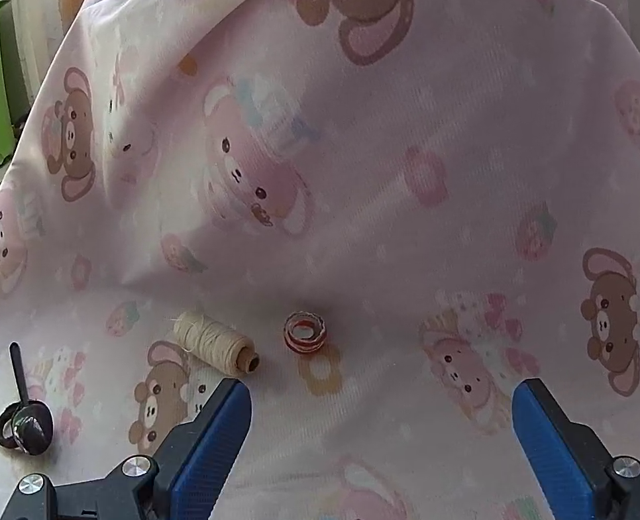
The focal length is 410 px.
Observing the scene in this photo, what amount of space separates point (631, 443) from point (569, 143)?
16.1 centimetres

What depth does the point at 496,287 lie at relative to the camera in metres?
0.196

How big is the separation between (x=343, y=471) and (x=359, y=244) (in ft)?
0.362

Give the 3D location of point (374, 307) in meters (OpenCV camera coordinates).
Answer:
(0.030, 0.026, 0.223)

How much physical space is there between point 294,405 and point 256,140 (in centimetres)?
13.1

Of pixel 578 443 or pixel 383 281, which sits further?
pixel 383 281

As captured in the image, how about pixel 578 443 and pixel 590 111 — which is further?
pixel 590 111

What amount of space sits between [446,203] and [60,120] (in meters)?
0.285

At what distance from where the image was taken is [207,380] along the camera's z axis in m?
0.215

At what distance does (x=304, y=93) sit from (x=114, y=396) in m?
0.192

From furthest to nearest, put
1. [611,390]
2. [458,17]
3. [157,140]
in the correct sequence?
1. [157,140]
2. [611,390]
3. [458,17]

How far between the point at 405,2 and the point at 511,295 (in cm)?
15.3

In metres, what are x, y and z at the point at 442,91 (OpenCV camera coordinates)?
(0.046, -0.067, 0.146)

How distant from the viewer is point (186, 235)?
0.742 ft

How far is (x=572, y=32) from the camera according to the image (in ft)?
0.413

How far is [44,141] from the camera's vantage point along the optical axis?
0.255 meters

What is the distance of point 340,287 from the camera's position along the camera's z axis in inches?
8.77

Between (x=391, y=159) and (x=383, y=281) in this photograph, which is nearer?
(x=391, y=159)

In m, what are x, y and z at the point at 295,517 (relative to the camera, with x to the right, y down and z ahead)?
(-0.015, 0.112, 0.153)

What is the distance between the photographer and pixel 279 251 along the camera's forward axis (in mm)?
221

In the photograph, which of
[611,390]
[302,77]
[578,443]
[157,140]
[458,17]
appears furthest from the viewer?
[157,140]

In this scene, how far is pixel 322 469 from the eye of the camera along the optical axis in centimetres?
17.1

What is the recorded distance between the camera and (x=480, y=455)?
0.166 meters
